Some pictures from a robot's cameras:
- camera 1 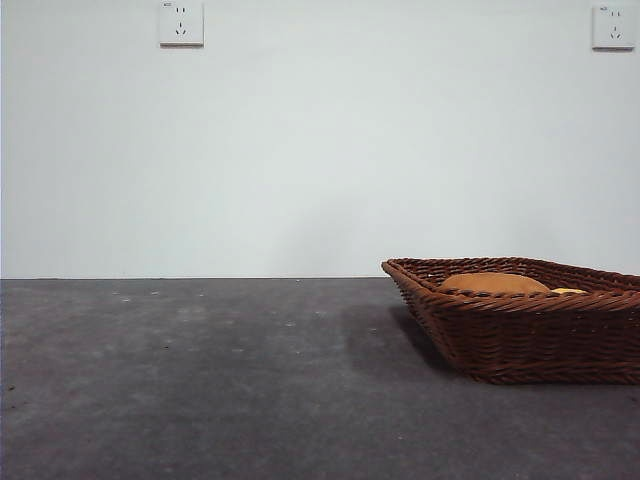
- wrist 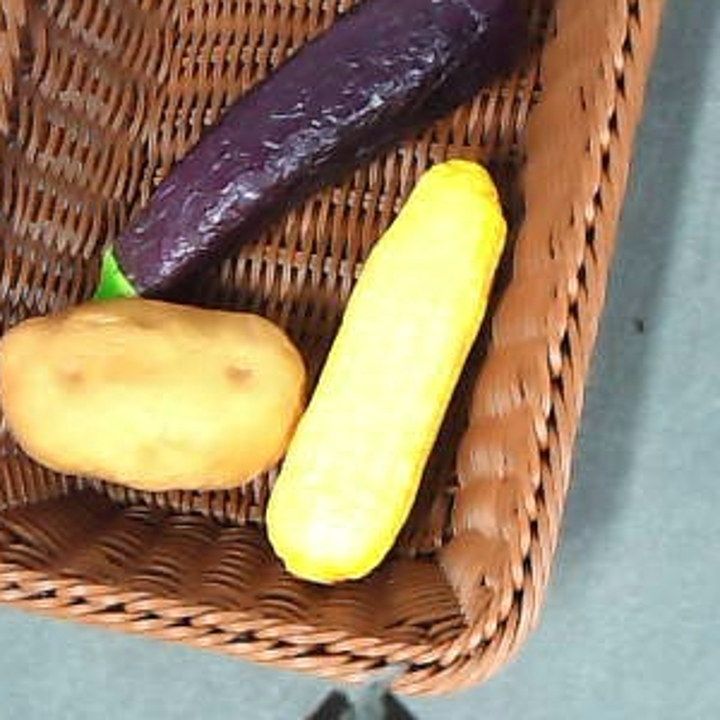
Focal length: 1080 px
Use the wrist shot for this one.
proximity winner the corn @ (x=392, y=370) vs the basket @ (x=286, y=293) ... the corn
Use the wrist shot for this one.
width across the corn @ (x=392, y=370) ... 0.038 metres
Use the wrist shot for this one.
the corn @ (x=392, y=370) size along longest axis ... 0.135 metres
